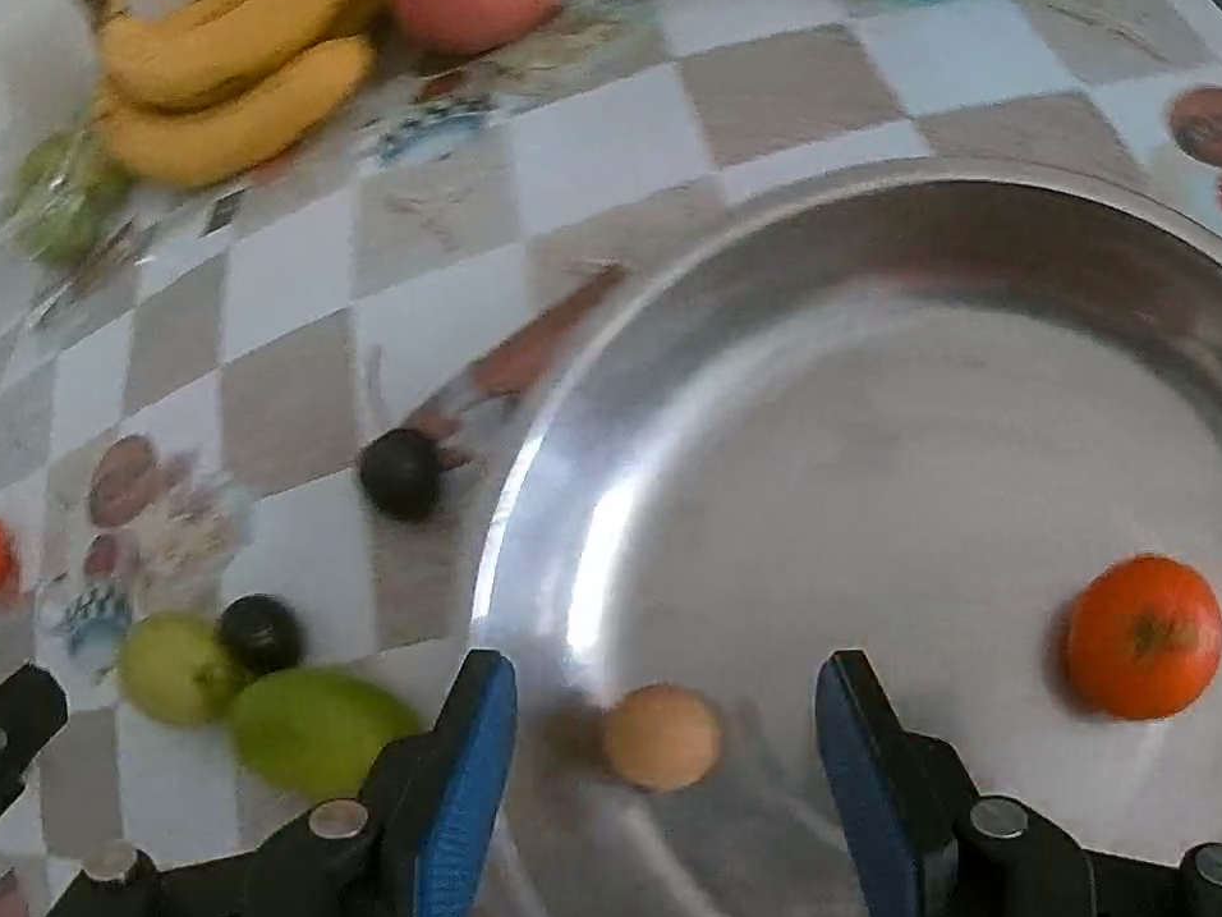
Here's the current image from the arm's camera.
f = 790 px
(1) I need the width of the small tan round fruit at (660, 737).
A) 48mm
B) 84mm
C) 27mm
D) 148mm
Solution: C
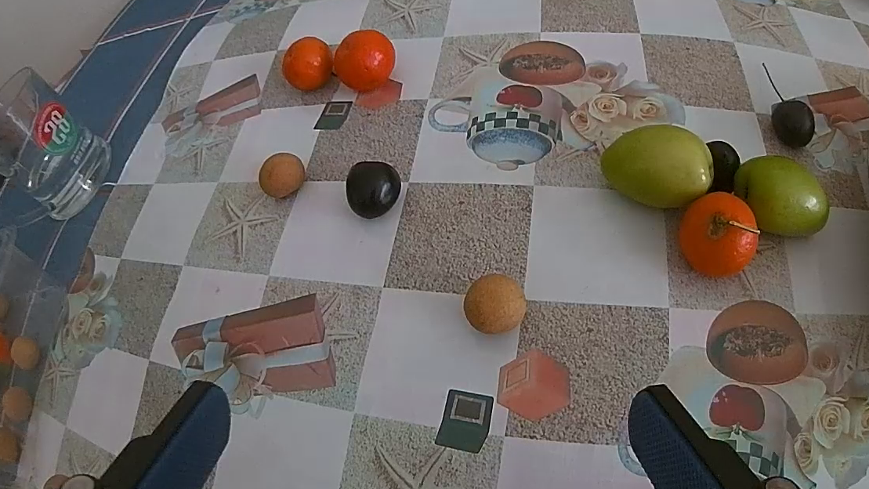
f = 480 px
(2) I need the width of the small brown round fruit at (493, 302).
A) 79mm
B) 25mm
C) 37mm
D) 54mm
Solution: B
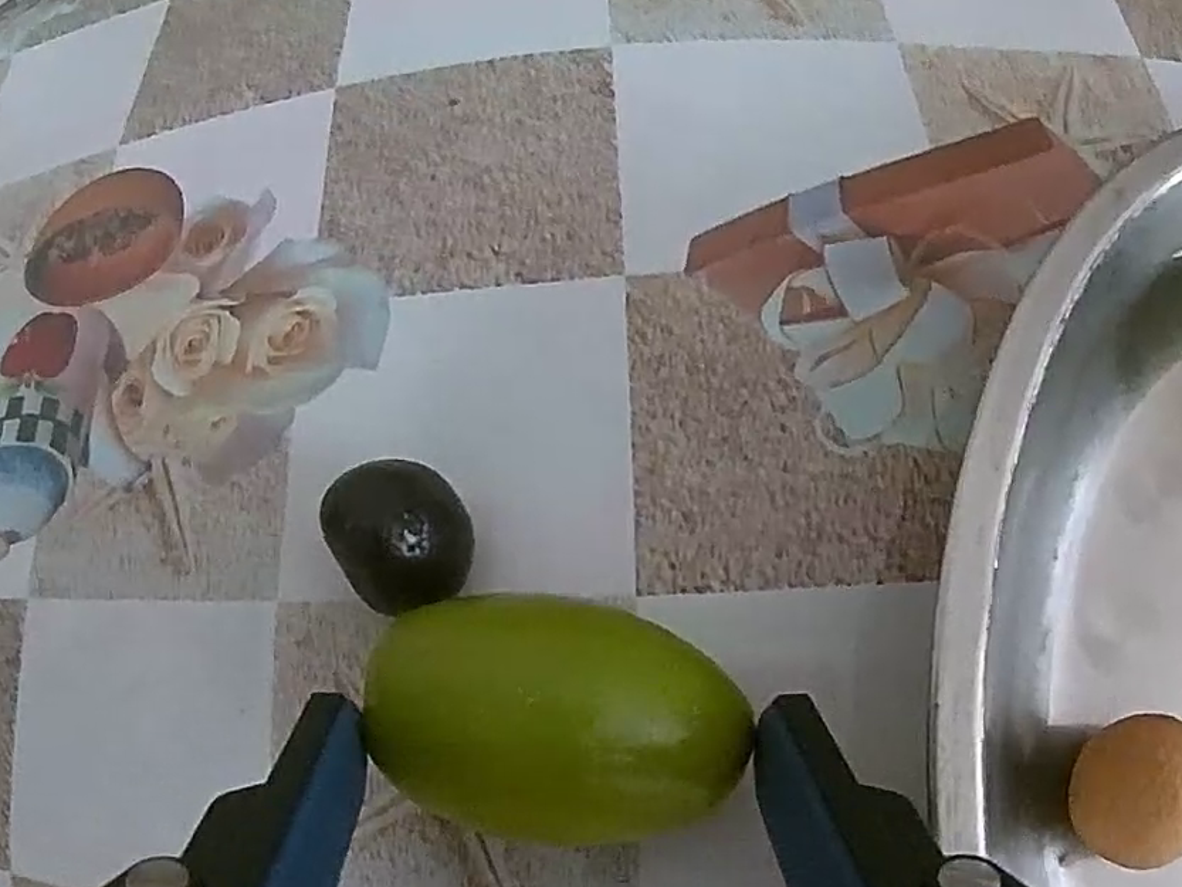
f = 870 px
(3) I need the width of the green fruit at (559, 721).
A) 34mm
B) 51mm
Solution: A
